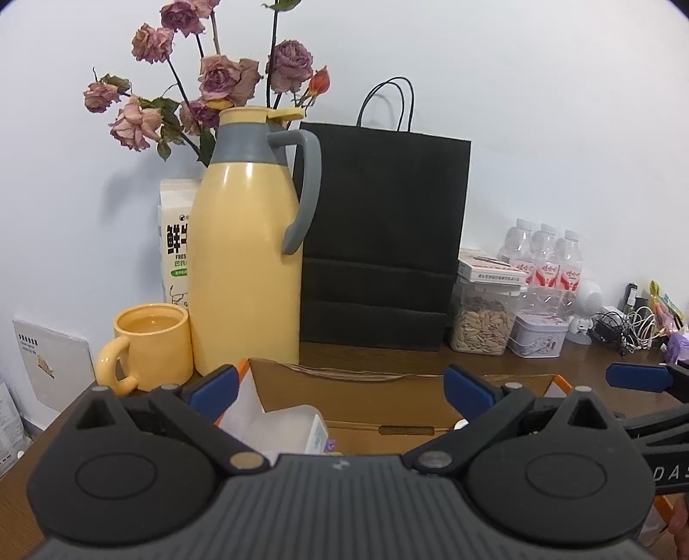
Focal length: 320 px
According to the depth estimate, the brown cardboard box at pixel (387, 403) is 29.4 cm from the camera.
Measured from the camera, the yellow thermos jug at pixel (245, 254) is 31.3 cm away.
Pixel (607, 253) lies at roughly 55.7 cm from the camera.
